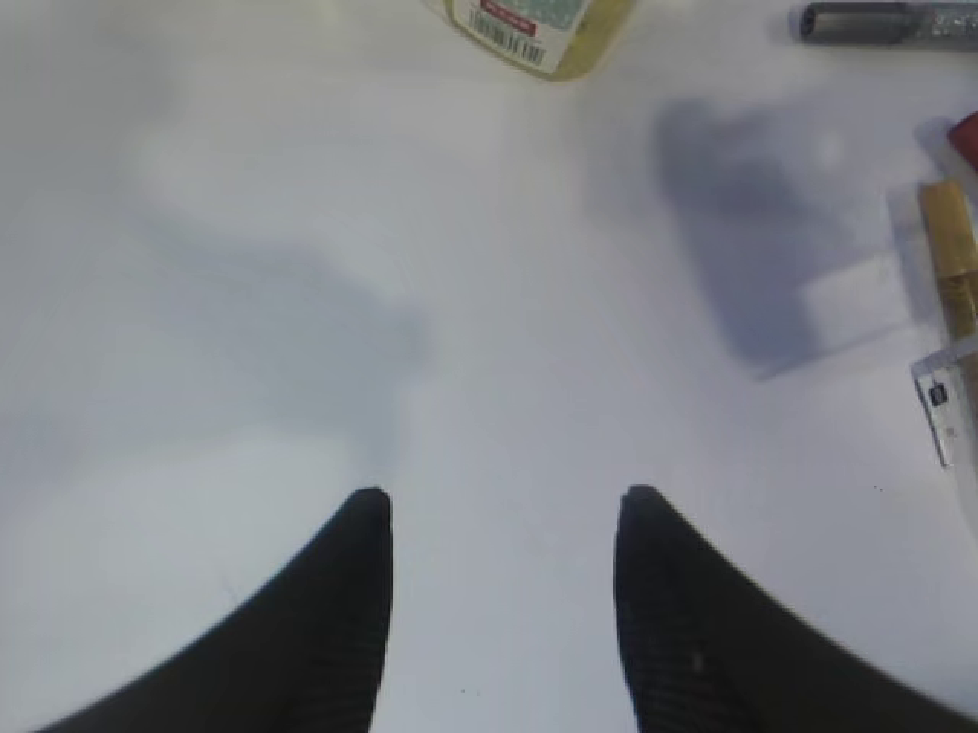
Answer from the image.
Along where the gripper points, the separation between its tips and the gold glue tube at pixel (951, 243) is 15 cm.
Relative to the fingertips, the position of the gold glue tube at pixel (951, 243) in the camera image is higher.
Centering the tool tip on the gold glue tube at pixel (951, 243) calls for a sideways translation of 15 cm right.
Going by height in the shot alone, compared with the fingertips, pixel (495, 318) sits higher.
